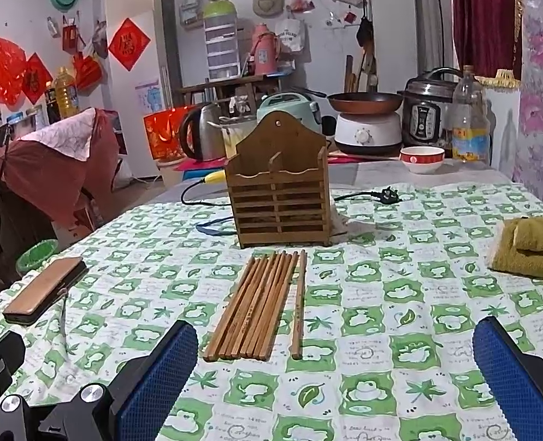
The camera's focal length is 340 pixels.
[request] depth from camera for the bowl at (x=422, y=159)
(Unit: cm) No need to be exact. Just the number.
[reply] 78
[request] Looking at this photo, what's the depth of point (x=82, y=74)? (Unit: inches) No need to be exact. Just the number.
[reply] 100
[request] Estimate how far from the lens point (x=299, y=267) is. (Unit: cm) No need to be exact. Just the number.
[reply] 45
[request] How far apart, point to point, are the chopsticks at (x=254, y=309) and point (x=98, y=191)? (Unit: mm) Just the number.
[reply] 2098
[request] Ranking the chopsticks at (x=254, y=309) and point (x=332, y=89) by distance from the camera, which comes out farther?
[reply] point (x=332, y=89)
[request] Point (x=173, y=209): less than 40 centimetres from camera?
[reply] no
